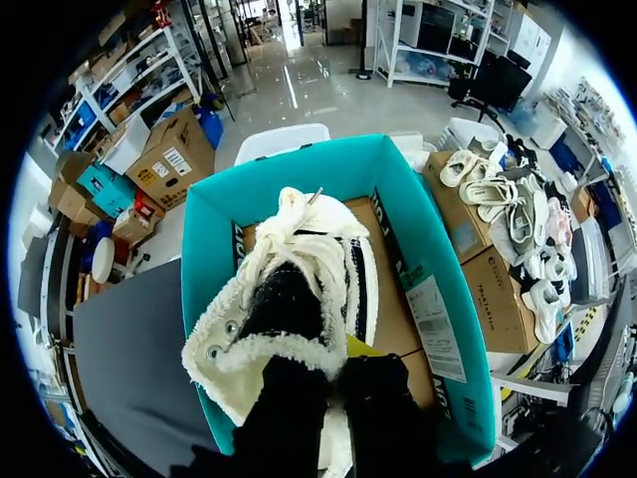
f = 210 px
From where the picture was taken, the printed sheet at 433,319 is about 18.8 cm away.
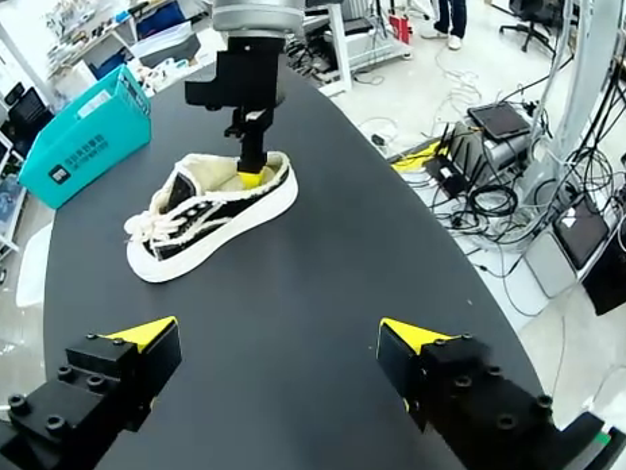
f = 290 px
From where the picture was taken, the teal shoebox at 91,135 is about 43.7 cm away.
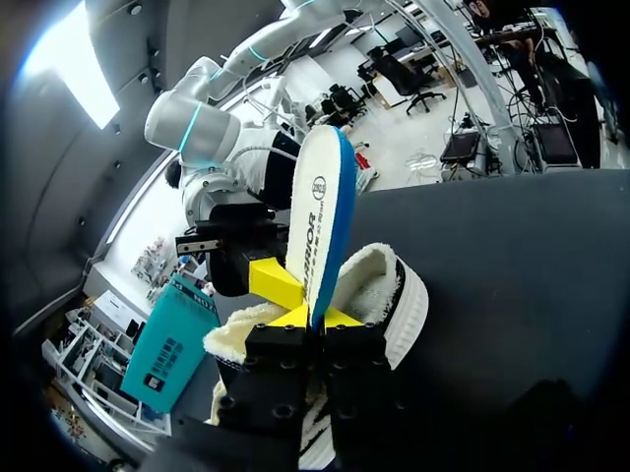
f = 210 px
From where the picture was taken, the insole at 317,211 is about 9.9 cm away.
